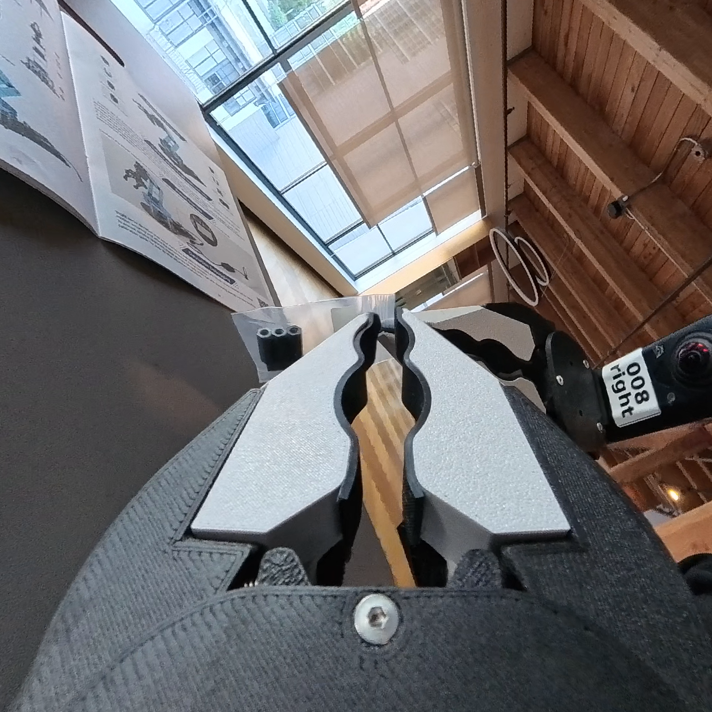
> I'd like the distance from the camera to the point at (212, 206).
442 millimetres.
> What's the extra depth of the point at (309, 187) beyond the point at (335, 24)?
1424 millimetres.
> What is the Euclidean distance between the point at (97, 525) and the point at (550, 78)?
4915 millimetres.
